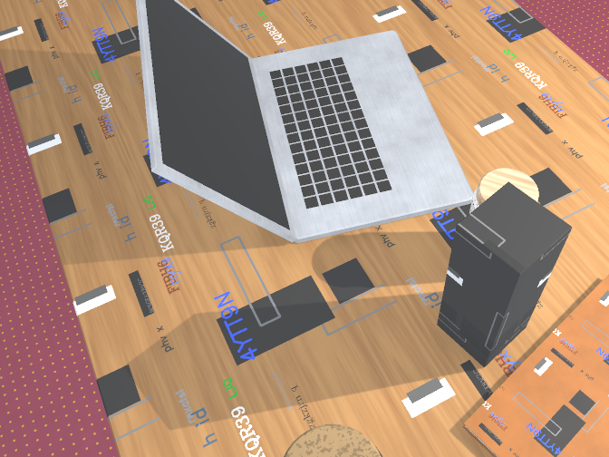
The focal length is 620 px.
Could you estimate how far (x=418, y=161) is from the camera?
0.802 metres

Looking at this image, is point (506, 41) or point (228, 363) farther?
point (506, 41)

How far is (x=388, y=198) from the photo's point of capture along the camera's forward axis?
30.42 inches

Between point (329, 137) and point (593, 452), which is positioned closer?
point (593, 452)

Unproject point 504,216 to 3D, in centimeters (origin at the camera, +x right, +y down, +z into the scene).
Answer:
(17.1, -1.1, 52.3)

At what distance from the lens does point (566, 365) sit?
63.0 centimetres

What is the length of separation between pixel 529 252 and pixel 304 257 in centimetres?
30.9

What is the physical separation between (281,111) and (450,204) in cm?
27.7

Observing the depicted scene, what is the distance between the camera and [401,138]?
828mm

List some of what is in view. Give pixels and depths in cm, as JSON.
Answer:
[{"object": "laptop", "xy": [294, 128], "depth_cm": 85.4}, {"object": "box", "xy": [498, 271], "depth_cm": 51.3}]

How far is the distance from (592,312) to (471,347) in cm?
14.2

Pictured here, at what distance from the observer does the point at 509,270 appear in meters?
0.499

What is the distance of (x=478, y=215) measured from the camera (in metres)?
0.526

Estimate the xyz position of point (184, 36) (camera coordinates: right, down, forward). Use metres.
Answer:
(-0.154, -0.246, 0.802)

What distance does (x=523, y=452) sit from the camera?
586 millimetres

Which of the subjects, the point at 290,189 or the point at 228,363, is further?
the point at 290,189

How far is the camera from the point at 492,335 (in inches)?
23.24

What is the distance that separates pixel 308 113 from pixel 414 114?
0.148 m
